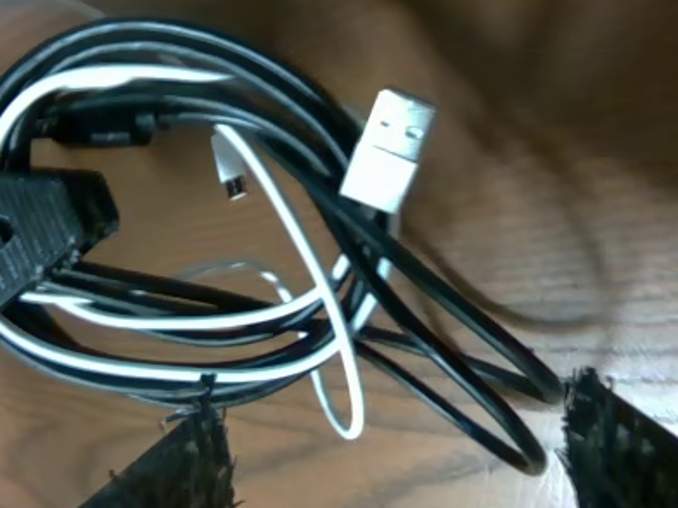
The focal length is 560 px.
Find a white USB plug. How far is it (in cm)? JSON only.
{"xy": [388, 149], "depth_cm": 12.2}
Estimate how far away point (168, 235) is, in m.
0.264
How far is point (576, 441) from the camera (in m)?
0.085
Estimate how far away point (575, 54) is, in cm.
15.6
